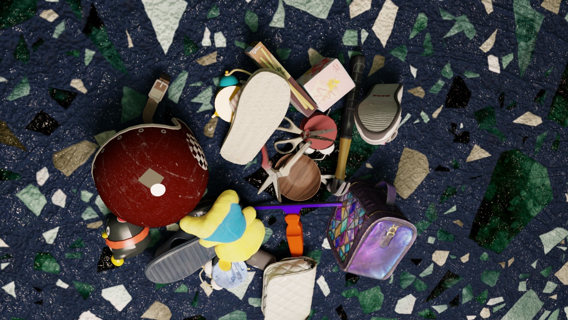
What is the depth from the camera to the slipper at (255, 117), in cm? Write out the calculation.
Edges: (274, 70), (241, 164)
True size across the view ≈ 22.1 cm
Size in the image = √((274 - 241)² + (164 - 70)²) = 100 px
Focal length ≈ 410 px
Distance = focal length · true size / size in the image = 410 · 22.1 / 100 = 90.6 cm
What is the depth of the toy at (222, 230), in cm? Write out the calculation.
Edges: (179, 223), (265, 233)
True size across the view ≈ 19.6 cm
Size in the image = √((265 - 179)² + (233 - 223)²) = 87 px
Distance = focal length · true size / size in the image = 410 · 19.6 / 87 = 92.4 cm
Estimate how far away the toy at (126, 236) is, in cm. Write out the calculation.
Edges: (102, 232), (145, 248)
True size across the view ≈ 10.5 cm
Size in the image = √((145 - 102)² + (248 - 232)²) = 46 px
Distance = focal length · true size / size in the image = 410 · 10.5 / 46 = 93.6 cm
